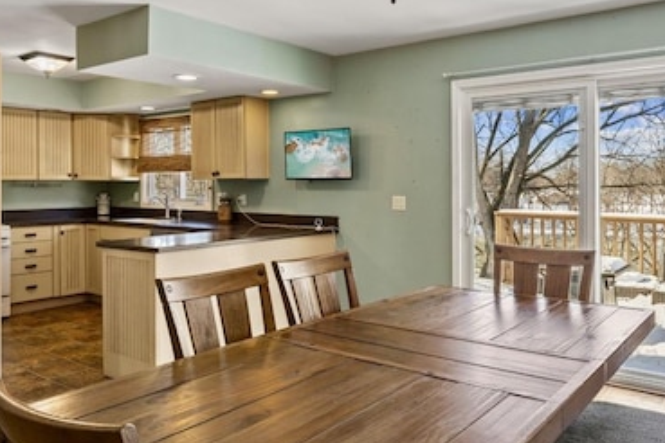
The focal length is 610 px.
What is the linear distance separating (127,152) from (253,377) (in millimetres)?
6080

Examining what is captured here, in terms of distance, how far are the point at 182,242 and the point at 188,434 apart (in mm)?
3109

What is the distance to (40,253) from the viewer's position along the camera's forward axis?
6370 mm

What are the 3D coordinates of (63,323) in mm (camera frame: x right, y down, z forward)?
(-2552, 973, 5741)

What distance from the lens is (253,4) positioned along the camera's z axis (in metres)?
3.82

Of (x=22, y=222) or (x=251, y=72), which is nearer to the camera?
(x=251, y=72)

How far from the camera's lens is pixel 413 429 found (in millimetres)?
1235

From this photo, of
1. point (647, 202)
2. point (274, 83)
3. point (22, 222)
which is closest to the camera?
point (647, 202)

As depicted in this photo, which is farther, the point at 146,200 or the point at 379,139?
the point at 146,200

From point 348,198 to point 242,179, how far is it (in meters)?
1.23

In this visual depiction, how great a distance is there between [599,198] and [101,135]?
17.5 feet

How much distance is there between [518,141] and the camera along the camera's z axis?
436 centimetres

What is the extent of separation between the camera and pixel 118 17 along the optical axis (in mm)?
4010

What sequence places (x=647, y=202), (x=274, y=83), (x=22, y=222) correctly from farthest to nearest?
(x=22, y=222) > (x=274, y=83) > (x=647, y=202)

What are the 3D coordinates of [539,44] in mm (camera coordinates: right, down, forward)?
(1371, -1167, 4162)

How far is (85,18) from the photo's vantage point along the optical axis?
409cm

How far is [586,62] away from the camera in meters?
3.97

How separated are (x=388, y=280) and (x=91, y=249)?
12.0ft

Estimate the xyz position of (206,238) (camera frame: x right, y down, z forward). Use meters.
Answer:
(-0.94, 0.13, 4.55)

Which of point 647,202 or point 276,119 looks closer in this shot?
point 647,202

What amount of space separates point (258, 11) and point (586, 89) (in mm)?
2150

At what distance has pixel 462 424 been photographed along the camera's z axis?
1256 millimetres

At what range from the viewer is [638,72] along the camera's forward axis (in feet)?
12.4
